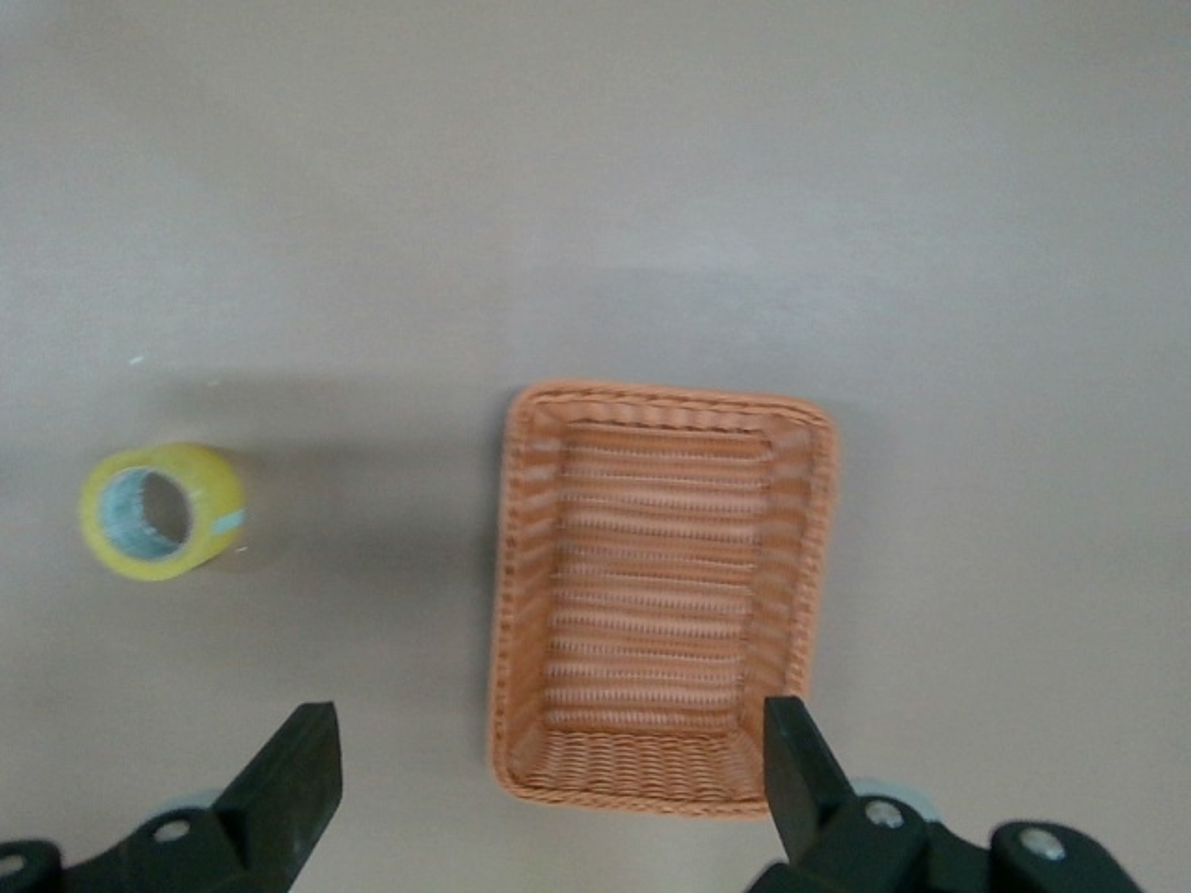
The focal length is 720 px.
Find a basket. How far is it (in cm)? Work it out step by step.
Pixel: (661, 395)
Opposite edges: (642, 809), (675, 390)
Size in pixels = sqrt((675 - 642)**2 + (809 - 390)**2) = 420 px
Physical size ~ 33.0 cm
Distance = focal length * physical size / size in pixels = 720 * 33.0 / 420 = 56.6 cm
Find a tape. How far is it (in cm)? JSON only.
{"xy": [162, 510], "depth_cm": 61.5}
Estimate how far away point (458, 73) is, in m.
0.56
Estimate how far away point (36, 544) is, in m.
0.63
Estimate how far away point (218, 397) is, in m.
0.60
